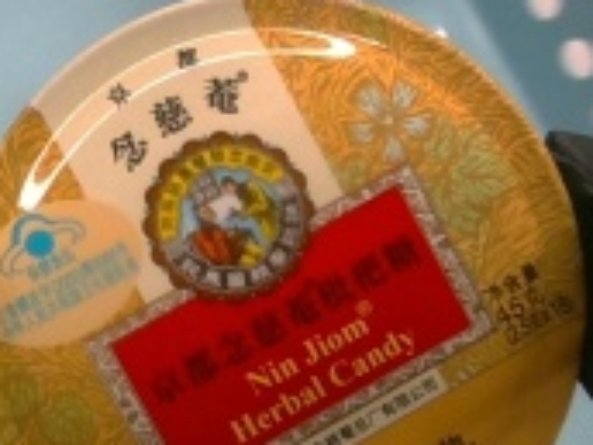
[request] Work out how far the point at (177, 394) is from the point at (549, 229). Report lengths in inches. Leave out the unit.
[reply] 1.6
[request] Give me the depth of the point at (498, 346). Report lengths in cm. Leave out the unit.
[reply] 7.8
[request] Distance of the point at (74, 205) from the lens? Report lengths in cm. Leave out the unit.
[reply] 7.1
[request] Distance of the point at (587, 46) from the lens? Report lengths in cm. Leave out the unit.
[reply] 16.5
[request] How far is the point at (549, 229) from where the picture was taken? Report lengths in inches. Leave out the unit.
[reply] 3.2
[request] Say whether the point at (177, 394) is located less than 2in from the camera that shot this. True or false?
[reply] false
